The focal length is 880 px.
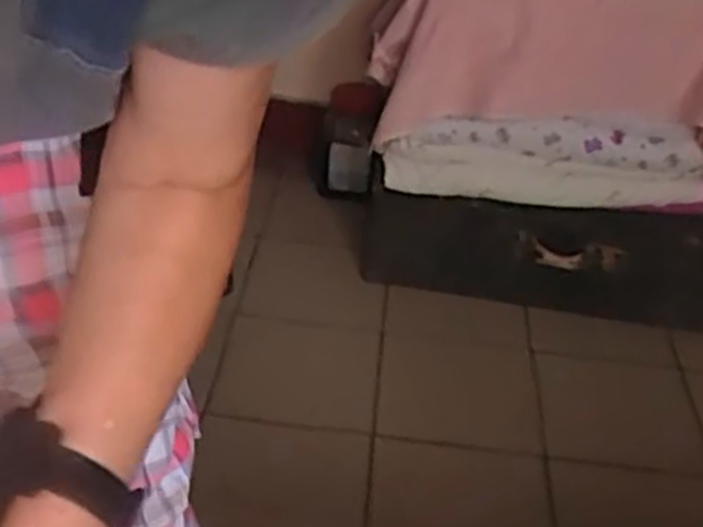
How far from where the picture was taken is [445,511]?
1.400m

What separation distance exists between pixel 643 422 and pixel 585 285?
0.282 m

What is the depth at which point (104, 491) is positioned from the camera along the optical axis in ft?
1.419

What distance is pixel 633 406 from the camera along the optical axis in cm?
157.1

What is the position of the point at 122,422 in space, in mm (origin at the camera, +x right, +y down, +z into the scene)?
(-109, 76, 418)

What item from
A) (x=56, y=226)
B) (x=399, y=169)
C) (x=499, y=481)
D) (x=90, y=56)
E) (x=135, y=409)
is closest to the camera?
(x=90, y=56)

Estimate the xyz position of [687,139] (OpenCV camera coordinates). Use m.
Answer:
(0.554, -0.202, 1.471)

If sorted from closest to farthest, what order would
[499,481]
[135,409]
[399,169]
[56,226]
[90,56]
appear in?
1. [90,56]
2. [135,409]
3. [56,226]
4. [499,481]
5. [399,169]

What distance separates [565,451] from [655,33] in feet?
2.349

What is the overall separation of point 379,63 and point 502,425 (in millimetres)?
667

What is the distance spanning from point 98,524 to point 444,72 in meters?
1.221

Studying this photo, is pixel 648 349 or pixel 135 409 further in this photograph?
pixel 648 349

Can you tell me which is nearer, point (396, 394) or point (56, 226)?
point (56, 226)

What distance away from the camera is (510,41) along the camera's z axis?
1.482m

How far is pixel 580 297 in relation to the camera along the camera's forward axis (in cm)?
167.0

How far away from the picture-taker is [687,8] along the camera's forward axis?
55.34 inches

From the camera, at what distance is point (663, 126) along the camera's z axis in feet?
4.807

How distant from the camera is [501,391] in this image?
1.586m

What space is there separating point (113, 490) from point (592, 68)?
1.233 m

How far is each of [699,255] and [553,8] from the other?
1.752 feet

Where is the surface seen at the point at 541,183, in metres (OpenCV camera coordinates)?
(0.333, -0.138, 1.555)

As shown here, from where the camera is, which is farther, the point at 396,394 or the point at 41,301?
the point at 396,394

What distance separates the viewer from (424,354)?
64.35 inches
